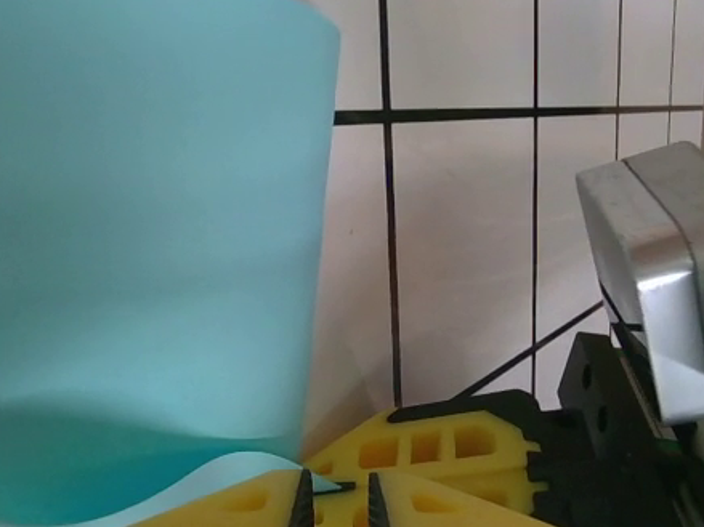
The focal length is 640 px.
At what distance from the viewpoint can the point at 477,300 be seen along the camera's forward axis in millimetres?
234

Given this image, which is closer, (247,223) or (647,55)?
(247,223)

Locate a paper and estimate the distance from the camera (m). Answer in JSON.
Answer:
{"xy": [95, 233], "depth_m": 0.118}

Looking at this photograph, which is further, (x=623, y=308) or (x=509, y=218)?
(x=509, y=218)

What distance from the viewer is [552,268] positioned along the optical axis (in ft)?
0.937

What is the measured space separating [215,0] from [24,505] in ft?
0.349

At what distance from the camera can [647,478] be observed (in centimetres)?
13.5

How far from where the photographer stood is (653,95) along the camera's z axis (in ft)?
1.240

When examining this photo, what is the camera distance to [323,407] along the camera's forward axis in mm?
173

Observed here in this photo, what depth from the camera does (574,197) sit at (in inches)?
11.75

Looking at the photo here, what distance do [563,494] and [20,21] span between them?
0.447ft

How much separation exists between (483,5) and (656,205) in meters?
0.133

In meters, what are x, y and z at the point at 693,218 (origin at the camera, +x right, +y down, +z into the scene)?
(0.056, -0.007, 0.105)

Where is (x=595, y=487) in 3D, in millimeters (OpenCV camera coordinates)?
(51, 47, 133)

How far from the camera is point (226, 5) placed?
0.136m

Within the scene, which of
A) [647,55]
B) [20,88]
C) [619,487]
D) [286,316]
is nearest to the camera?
[20,88]

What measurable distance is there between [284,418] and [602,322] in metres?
0.236

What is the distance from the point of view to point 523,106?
250 mm
